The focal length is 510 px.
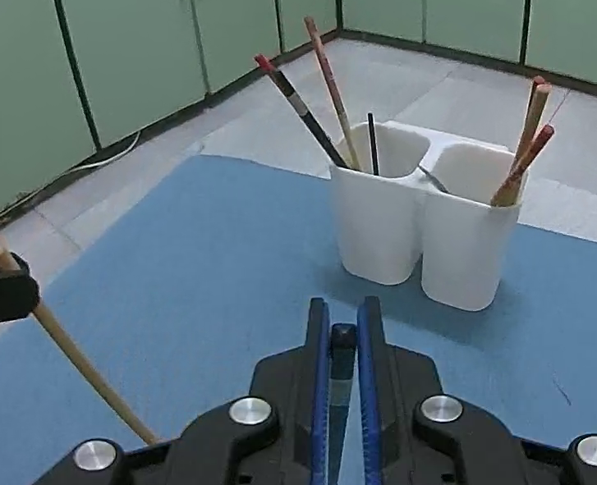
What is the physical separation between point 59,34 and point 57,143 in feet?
1.165

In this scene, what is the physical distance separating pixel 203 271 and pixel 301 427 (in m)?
0.413

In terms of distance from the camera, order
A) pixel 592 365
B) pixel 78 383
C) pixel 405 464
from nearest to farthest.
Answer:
pixel 405 464 → pixel 592 365 → pixel 78 383

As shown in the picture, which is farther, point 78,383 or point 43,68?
point 43,68

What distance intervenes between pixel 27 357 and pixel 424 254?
1.226 feet

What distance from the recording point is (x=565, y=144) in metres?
1.486

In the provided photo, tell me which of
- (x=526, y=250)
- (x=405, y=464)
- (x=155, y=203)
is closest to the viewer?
(x=405, y=464)

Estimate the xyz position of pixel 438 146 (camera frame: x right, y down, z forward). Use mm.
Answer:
(111, -75, 383)

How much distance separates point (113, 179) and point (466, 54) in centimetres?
155.8

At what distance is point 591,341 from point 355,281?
0.217 metres

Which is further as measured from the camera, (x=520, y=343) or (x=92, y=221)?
(x=92, y=221)

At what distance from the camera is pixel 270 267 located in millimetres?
483

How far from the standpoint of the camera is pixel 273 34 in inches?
80.48

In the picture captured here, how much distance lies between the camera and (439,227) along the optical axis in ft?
1.198

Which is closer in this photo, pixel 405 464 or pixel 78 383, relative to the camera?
pixel 405 464

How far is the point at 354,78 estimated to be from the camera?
2.001 m

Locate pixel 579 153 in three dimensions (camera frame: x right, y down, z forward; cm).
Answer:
(91.1, -27.4, 144.2)

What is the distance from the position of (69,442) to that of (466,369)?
1.049ft

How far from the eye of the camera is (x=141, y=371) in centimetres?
40.3

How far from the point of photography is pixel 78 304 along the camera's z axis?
0.469 meters

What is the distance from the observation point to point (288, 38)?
2.126 metres

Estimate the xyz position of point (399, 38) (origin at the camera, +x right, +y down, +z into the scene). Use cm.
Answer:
(47.0, -95.5, 220.7)

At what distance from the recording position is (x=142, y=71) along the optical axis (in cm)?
162.6
